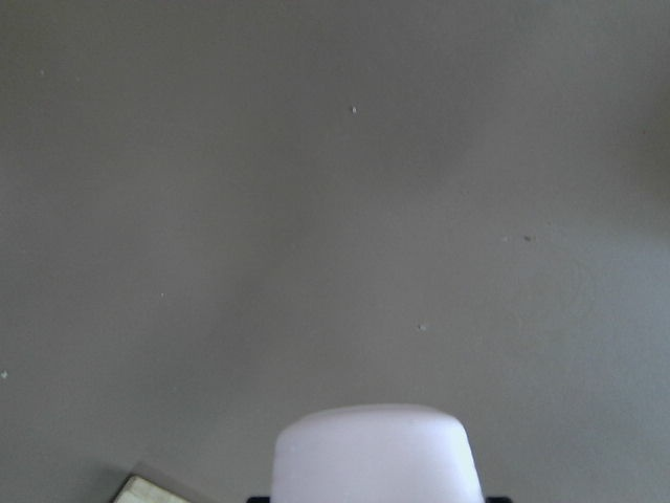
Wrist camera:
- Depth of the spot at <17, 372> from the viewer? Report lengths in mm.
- 364 mm
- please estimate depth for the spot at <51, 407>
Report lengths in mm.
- 374 mm
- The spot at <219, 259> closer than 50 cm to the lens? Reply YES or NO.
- YES
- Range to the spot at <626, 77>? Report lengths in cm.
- 28.7 cm
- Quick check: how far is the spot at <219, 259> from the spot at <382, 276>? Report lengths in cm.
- 11.3 cm
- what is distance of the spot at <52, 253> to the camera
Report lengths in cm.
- 33.1 cm
